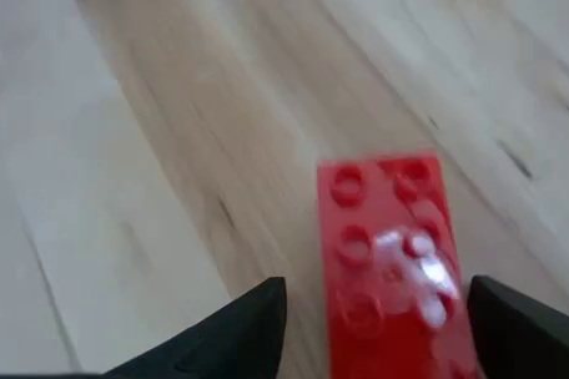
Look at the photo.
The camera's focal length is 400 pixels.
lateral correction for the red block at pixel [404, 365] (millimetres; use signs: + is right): 3
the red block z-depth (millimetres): 88
